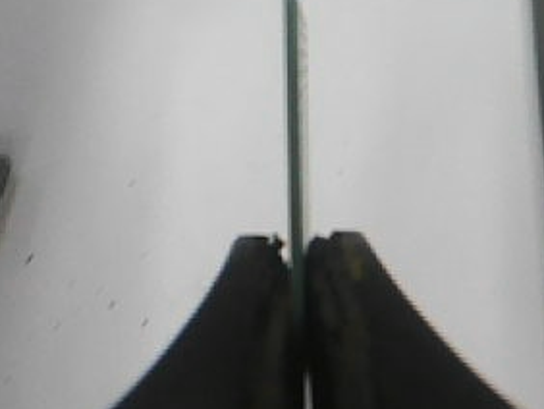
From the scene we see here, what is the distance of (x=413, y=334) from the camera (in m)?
0.096

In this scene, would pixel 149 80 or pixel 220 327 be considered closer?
pixel 220 327

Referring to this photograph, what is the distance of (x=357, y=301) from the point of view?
0.104 meters

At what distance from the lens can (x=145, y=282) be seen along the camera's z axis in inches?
14.34

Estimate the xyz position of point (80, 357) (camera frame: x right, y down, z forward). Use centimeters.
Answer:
(-6.9, 5.4, 35.2)

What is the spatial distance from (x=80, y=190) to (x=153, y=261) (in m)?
0.042

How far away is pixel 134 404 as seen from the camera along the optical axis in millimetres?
82

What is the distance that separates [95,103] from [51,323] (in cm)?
9.3

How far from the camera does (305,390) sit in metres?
0.116

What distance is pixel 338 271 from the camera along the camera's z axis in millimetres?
113

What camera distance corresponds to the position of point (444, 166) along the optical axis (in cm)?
38.7

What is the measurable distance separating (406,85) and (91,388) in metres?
0.175

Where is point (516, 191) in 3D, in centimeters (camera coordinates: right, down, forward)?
(9.9, -0.5, 38.3)

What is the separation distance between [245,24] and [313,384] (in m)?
0.319

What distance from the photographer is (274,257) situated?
120 mm

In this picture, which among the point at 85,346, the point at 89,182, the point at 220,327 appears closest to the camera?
the point at 220,327

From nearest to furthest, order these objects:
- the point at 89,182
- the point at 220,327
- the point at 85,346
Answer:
1. the point at 220,327
2. the point at 85,346
3. the point at 89,182

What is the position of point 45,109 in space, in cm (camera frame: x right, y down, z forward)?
(-9.4, -4.0, 39.3)

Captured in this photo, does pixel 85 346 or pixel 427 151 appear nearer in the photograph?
pixel 85 346

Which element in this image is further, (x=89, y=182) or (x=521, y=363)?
(x=89, y=182)

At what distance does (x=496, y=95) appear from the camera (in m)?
0.401

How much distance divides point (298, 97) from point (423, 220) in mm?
226

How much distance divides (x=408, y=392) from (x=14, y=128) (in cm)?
33.2
